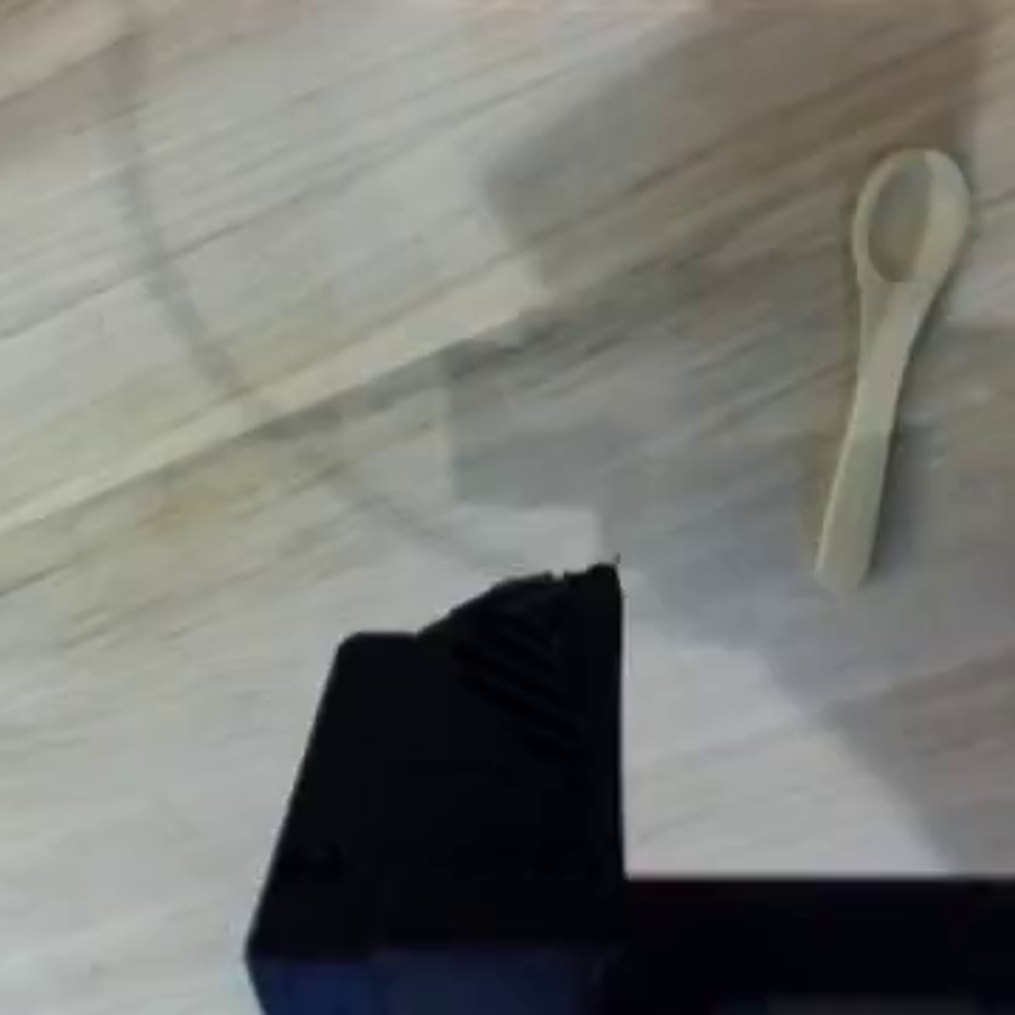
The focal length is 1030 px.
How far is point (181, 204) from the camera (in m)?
0.245
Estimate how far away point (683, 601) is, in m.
0.284
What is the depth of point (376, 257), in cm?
24.8
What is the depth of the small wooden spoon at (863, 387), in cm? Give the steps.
Physical size ≈ 10.5 cm
Edges: (815, 557), (932, 147)
Size in pixels = √((932 − 815)² + (557 − 147)²) = 426 px
Distance = focal length × physical size ÷ size in pixels = 1030 × 10.5 ÷ 426 = 25.4 cm
